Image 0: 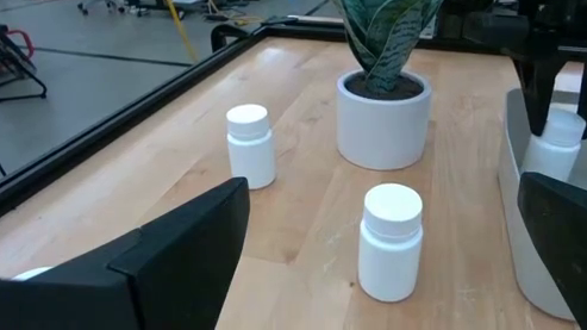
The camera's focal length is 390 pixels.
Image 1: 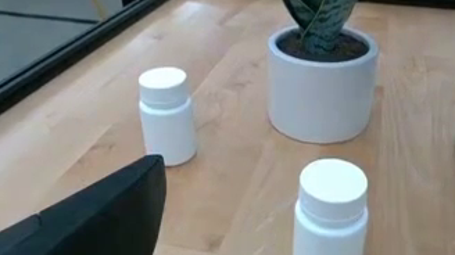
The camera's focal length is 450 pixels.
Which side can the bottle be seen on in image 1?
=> Right
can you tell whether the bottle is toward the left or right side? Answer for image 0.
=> Right
